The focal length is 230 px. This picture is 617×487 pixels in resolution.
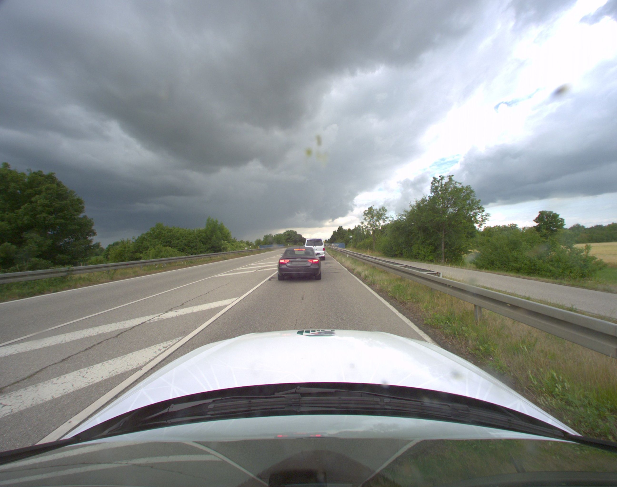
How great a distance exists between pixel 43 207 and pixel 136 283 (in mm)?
14166

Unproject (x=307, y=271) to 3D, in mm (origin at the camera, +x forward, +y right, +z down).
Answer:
(8845, -203, 1103)

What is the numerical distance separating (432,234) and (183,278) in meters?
16.7

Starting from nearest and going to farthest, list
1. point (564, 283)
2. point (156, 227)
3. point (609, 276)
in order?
point (564, 283)
point (609, 276)
point (156, 227)

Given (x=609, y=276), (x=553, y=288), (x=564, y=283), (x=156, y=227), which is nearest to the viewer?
(x=553, y=288)

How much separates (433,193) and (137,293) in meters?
17.0

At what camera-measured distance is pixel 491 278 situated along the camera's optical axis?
9190 millimetres

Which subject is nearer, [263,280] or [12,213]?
[263,280]

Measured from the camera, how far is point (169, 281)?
10.0 meters

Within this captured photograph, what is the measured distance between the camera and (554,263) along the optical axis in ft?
30.6

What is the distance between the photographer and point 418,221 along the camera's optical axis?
696 inches

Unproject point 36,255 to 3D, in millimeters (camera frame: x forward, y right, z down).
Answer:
(15949, -19106, 892)

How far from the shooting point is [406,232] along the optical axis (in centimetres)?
2027

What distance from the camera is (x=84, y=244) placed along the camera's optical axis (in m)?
18.6

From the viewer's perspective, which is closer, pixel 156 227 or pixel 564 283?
pixel 564 283

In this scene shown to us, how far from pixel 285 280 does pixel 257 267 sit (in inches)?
247

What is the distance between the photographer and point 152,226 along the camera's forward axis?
2833 cm

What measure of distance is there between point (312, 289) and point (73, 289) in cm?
889

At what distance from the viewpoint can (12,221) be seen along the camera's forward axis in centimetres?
1656

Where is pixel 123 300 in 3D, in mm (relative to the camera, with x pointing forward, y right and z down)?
(6661, -5453, 1666)

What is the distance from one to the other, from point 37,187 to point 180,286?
720 inches

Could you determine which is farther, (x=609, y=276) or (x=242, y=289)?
(x=609, y=276)

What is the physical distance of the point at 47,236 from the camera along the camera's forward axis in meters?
17.5
